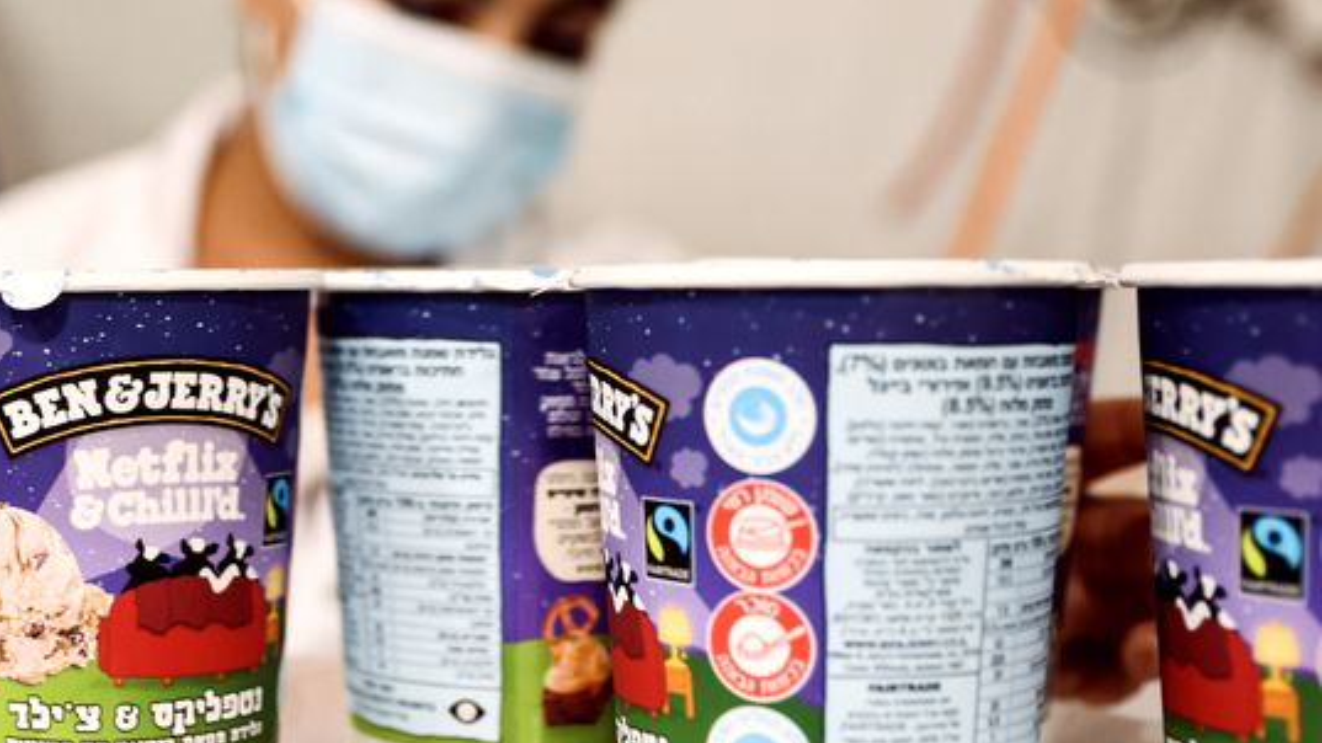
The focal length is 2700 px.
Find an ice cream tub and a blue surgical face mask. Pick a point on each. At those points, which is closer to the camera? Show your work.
Ice cream tub: at (838, 542), depth ≈ 48.9 cm
Blue surgical face mask: at (412, 126), depth ≈ 107.0 cm
Depths: 48.9 < 107.0
Closer: ice cream tub
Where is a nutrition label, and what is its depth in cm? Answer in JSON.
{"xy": [941, 581], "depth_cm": 49.1}
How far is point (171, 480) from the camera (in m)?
0.546
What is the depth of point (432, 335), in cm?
57.4
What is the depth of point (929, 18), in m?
1.261
